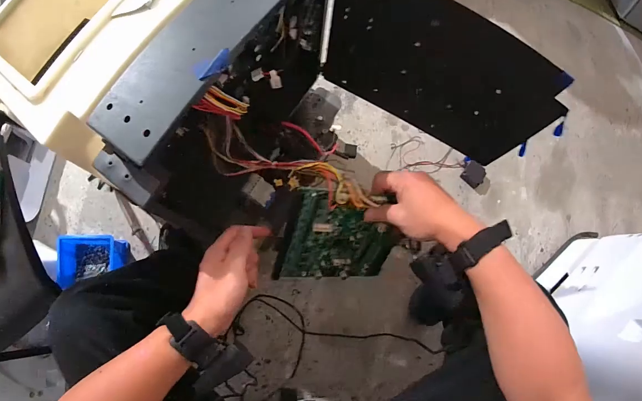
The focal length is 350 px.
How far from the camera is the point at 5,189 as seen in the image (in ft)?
1.226

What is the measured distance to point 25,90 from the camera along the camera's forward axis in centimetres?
26.0

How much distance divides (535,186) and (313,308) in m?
0.711

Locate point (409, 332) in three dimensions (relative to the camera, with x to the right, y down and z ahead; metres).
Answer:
(0.220, 0.324, 0.779)

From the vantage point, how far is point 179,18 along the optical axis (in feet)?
0.900

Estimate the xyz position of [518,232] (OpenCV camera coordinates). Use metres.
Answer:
(0.554, 0.095, 0.847)

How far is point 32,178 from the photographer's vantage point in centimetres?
84.1

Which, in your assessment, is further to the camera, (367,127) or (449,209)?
(367,127)

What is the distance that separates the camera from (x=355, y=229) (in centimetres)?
43.2

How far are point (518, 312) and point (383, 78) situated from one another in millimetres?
379

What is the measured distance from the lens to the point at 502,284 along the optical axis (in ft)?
0.955

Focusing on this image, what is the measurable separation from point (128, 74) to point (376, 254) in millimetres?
377

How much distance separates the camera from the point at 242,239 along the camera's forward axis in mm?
365

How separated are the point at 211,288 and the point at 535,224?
0.895 meters

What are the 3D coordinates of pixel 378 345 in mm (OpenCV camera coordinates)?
(142, 349, 770)

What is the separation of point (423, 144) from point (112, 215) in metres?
0.886

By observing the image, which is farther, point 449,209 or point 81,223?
point 81,223

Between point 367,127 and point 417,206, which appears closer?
point 417,206

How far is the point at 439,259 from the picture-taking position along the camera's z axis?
344mm

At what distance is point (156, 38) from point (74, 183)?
0.808 m

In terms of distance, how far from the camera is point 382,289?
31.36 inches
